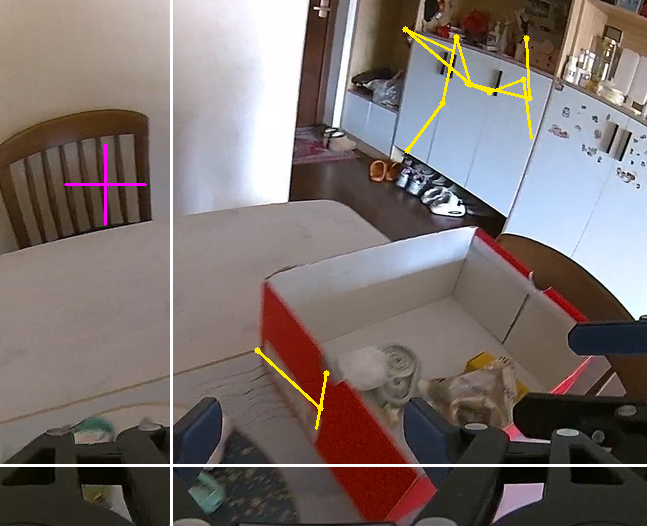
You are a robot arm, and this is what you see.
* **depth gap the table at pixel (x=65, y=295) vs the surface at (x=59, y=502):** 39.8 cm
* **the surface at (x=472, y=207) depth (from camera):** 236.4 cm
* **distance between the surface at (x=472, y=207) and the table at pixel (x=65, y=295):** 228.5 cm
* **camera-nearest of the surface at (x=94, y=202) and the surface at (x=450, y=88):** the surface at (x=94, y=202)
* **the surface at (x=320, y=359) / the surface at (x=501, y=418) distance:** 17.6 cm
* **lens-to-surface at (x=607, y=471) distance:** 6.4 cm
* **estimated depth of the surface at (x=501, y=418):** 32.9 cm
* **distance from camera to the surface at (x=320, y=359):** 30.0 cm
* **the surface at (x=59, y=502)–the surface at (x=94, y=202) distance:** 124.0 cm
